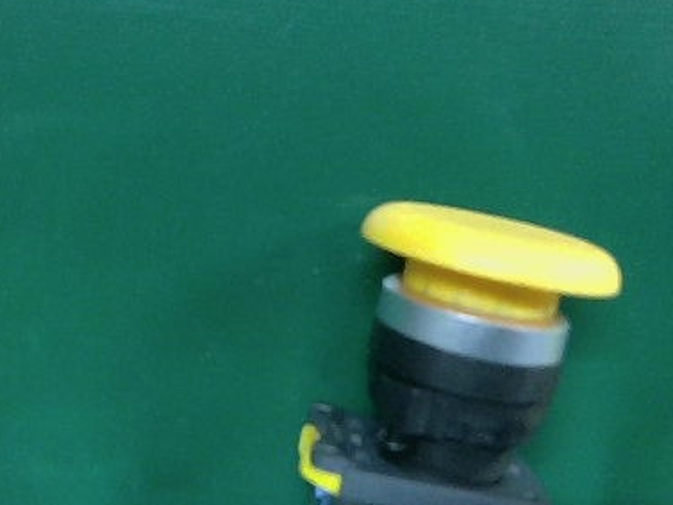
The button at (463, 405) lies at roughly 4.8 in from the camera.
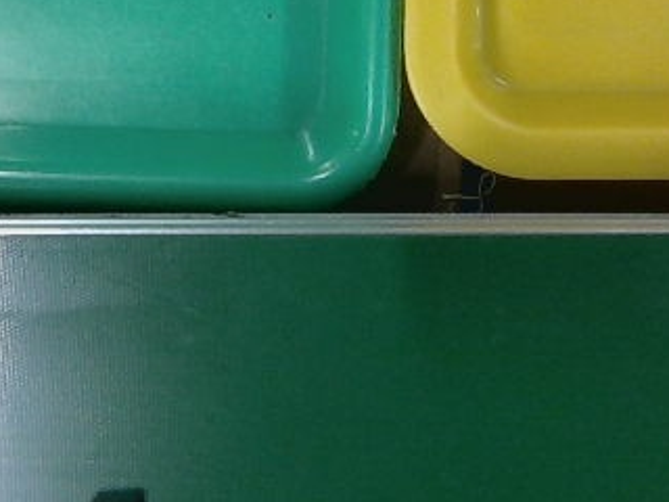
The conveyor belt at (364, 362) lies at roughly 9.2 in from the camera.
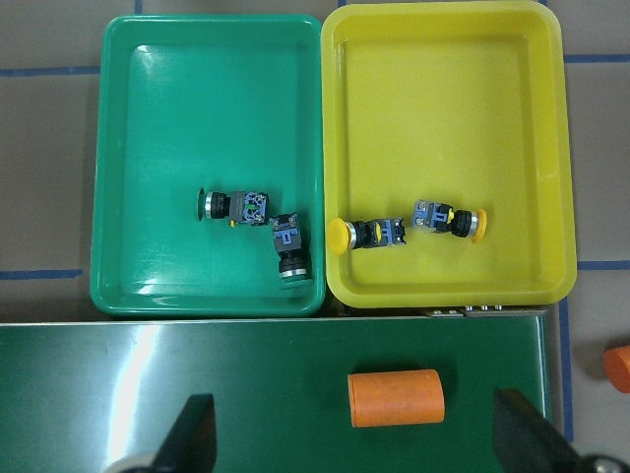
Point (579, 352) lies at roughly 19.8 in from the camera.
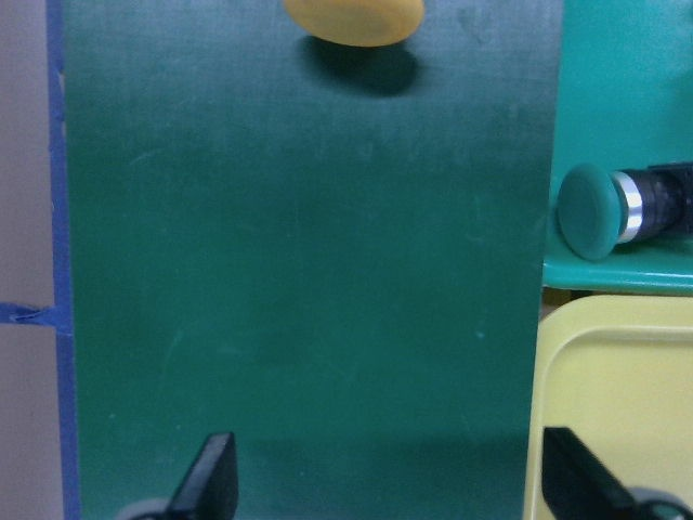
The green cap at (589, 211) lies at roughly 7.8 in from the camera.
